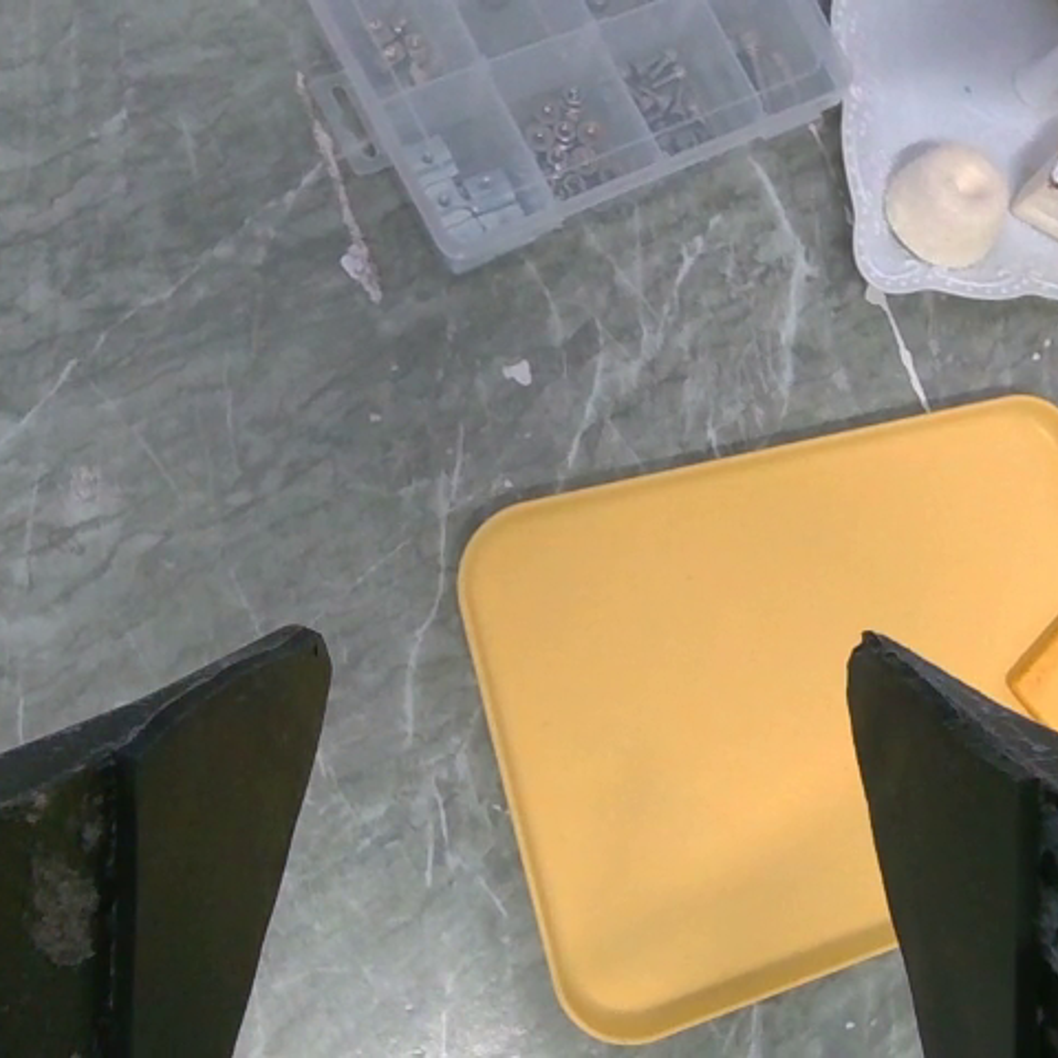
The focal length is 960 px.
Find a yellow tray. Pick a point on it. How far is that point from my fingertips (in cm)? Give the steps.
Where the fingertips would meet: pixel (582, 646), depth ≈ 14.9 cm
Yellow tray: pixel (673, 594), depth ≈ 41.2 cm
Forward = object depth - fingertip depth = 41.2 - 14.9 = 26.3 cm
Right of the fingertips ≈ 2.8 cm
Down from the fingertips ≈ 0.8 cm
Distance = √(forward² + right² + down²) = √(26.3² + 2.8² + 0.8²) = 26.5 cm
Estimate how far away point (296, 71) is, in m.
0.40
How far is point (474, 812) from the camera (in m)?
0.38
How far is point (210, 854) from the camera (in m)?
0.11
